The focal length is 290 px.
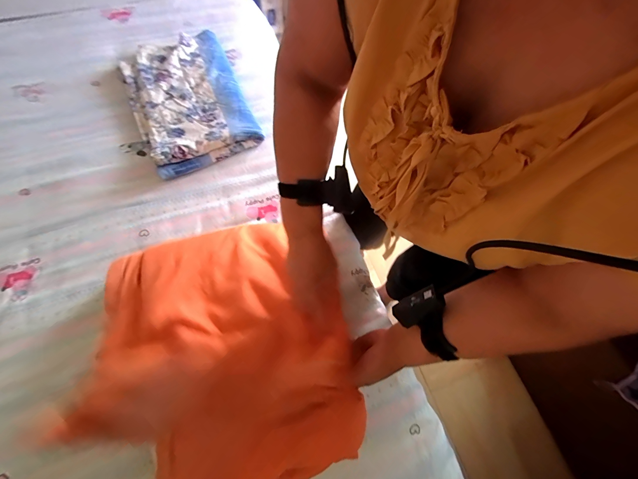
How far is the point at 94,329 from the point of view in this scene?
0.665 metres

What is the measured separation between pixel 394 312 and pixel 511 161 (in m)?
0.276

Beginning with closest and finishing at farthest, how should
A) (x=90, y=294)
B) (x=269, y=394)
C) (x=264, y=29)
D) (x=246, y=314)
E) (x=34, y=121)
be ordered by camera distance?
(x=269, y=394), (x=246, y=314), (x=90, y=294), (x=34, y=121), (x=264, y=29)

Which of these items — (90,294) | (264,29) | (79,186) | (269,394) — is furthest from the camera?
(264,29)

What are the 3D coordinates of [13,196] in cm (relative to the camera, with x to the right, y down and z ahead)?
(-87.5, -12.4, 82.9)

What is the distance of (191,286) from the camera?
0.555 meters

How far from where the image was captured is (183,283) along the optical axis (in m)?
0.556

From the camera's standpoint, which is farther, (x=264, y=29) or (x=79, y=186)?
(x=264, y=29)

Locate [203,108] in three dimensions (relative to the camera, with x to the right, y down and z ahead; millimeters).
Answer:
(-351, -397, 881)

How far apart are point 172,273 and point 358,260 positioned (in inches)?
17.63

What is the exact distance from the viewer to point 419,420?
644 millimetres

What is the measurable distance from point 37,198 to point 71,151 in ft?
0.540

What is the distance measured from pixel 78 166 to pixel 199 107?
39.6cm

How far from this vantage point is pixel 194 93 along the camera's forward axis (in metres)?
0.907

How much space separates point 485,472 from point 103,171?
5.108 feet

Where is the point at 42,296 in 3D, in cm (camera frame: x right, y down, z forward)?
(-67.8, 14.0, 71.2)

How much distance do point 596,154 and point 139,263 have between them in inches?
28.55

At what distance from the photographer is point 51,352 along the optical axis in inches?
25.83

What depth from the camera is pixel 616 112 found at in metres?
0.140

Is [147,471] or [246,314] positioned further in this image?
[147,471]

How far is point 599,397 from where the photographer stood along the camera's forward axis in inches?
37.60

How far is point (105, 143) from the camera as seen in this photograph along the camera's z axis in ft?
2.926
